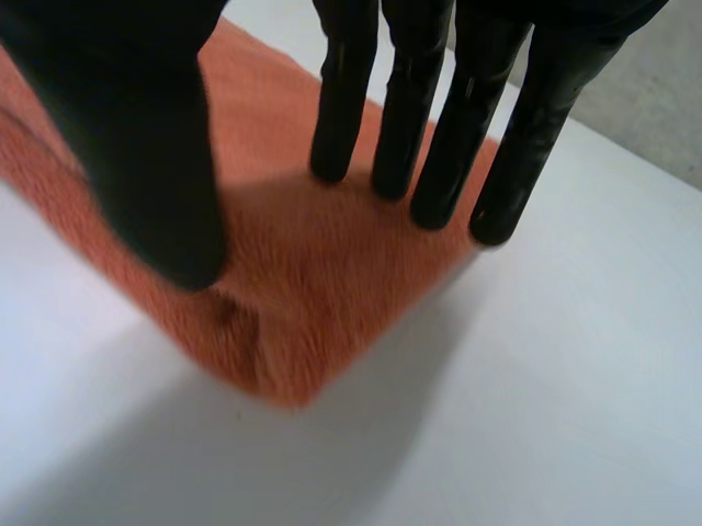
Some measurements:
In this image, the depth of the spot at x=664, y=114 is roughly 21.7 inches.
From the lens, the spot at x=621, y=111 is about 22.6 inches away.
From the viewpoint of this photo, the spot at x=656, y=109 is 21.8 inches away.
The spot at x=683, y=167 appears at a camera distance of 22.1 inches.
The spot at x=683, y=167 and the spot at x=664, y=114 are 2.9 inches apart.
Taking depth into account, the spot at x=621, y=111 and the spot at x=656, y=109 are 1.5 inches apart.
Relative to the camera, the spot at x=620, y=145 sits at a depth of 23.1 inches.
